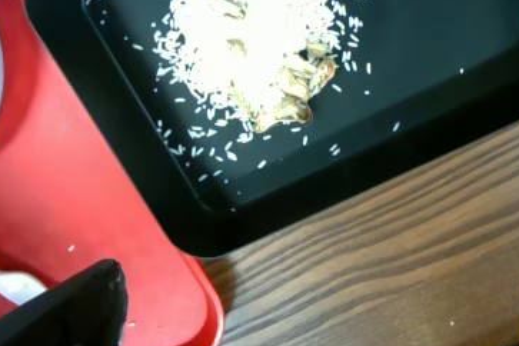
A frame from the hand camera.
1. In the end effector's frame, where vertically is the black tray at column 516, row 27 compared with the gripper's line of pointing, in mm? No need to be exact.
3 mm up.
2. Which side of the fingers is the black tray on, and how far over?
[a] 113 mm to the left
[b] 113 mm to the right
b
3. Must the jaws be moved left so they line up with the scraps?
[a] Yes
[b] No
a
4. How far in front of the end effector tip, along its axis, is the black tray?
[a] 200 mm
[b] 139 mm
a
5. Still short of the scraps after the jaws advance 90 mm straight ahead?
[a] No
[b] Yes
b
